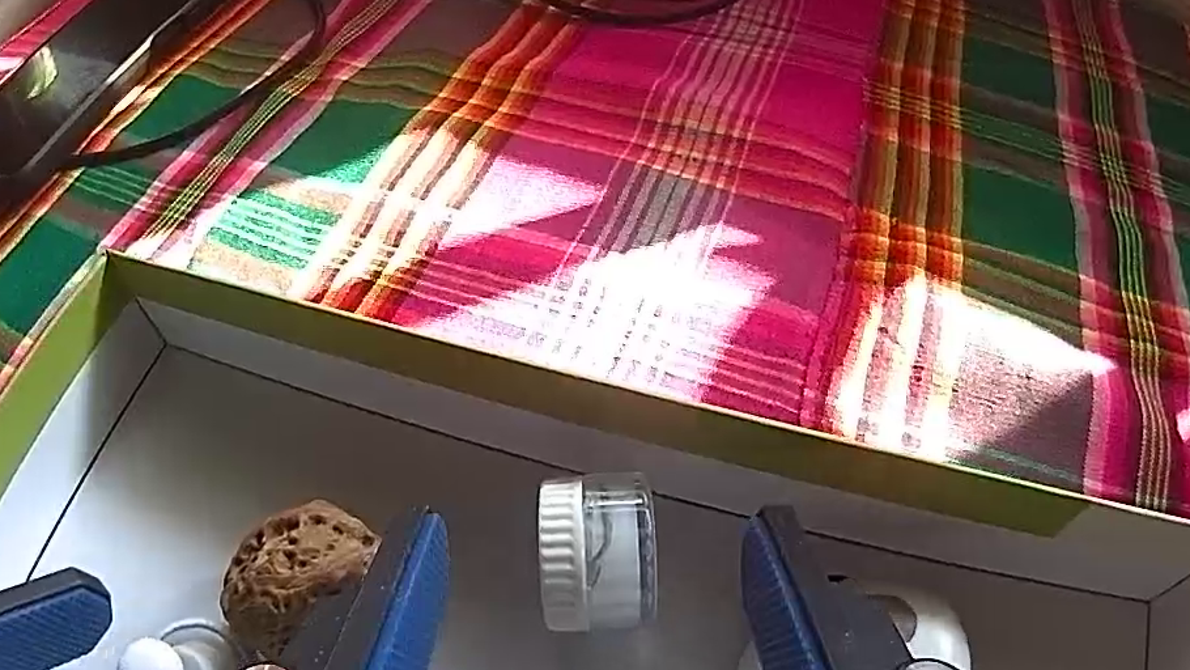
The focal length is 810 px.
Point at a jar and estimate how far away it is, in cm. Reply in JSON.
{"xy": [594, 571], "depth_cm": 12.3}
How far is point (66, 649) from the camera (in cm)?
11.1
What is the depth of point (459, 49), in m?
0.25
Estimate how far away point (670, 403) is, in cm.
12.9
